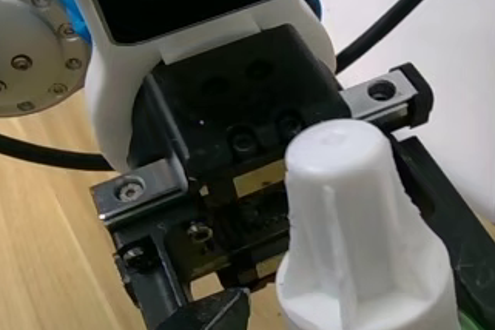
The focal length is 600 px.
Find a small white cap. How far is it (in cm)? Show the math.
Position in the image: (366, 281)
Edge pixels: (278, 288), (444, 247)
Span in the image = sqrt((444 - 278)^2 + (288 - 247)^2) = 171 px
Actual span: about 2.6 cm
Depth = focal length * actual span / span in the image = 600 * 2.6 / 171 = 9.1 cm
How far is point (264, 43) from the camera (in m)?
0.131
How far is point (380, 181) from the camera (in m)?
0.078
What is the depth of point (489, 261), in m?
0.125
